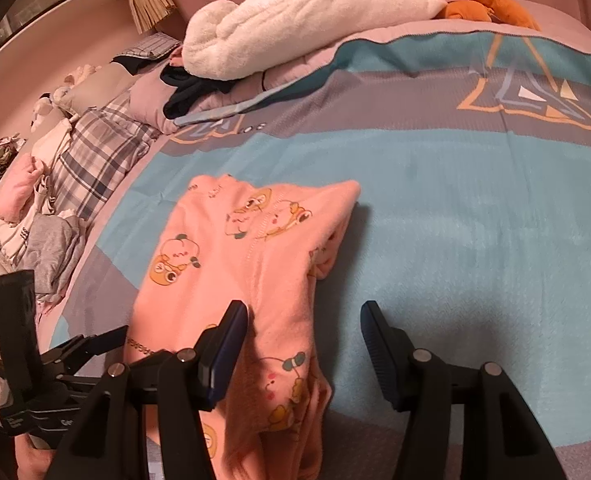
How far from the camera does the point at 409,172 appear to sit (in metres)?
0.185

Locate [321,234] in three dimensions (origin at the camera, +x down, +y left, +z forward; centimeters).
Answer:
(-0.3, -1.4, 13.3)

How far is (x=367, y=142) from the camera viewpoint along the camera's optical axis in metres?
0.231

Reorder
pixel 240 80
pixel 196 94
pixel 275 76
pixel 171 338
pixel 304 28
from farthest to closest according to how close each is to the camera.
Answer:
pixel 196 94, pixel 240 80, pixel 275 76, pixel 304 28, pixel 171 338

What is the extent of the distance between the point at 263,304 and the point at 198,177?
0.191 metres

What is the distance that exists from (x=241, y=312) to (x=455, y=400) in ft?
0.310

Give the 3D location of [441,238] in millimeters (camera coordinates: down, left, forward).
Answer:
(-1, -91, 140)

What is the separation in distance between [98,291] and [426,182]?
1.464ft

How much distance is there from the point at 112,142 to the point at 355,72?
30.08 inches

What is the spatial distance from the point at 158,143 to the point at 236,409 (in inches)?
33.21

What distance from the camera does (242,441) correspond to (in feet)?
0.266

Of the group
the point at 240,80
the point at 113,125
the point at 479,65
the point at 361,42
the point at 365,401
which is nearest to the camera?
the point at 365,401

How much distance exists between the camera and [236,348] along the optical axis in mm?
93

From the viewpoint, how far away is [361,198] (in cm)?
19.0

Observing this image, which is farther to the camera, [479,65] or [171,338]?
[479,65]

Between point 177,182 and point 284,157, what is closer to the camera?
point 284,157

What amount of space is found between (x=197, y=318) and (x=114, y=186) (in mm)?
724

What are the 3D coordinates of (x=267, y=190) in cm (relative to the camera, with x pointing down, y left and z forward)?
(-3.8, 2.2, 19.3)

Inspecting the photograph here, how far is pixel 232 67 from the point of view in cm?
39.1

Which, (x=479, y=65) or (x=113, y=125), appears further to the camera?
(x=113, y=125)

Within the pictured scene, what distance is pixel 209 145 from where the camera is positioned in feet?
1.385

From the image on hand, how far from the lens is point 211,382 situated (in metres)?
0.068

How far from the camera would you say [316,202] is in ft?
0.505
